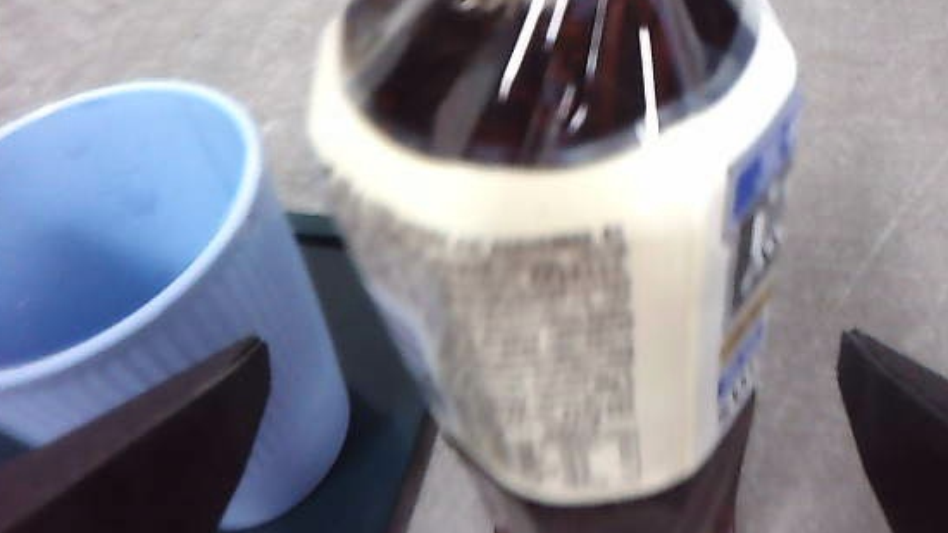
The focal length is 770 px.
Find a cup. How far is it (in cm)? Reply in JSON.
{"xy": [143, 250], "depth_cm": 21.9}
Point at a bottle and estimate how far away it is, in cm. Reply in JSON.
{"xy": [552, 106], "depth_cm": 7.8}
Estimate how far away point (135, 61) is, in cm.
38.6
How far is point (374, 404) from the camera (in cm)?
24.5
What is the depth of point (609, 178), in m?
0.079
